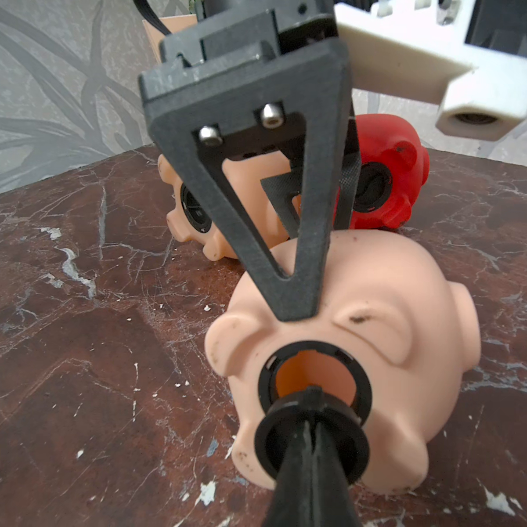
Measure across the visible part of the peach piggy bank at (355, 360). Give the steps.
Real size ≈ 11.1 cm
Opposite edges: (206, 353), (474, 366)
Size in the image = √((474 − 206)² + (366 − 353)²) = 268 px
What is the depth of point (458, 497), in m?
0.143
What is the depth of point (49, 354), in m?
0.227
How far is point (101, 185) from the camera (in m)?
0.464
